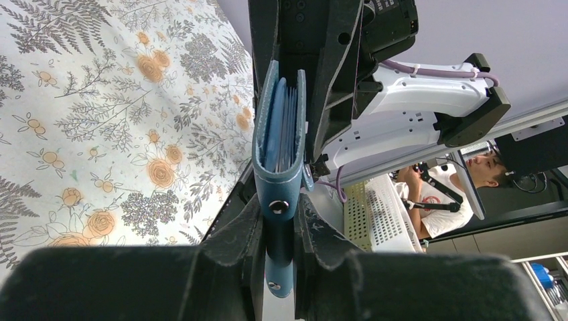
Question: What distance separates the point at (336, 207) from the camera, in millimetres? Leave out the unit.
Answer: 912

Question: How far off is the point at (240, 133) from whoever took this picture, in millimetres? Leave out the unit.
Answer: 598

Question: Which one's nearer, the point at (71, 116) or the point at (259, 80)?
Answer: point at (259, 80)

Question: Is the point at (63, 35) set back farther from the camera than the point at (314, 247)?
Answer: Yes.

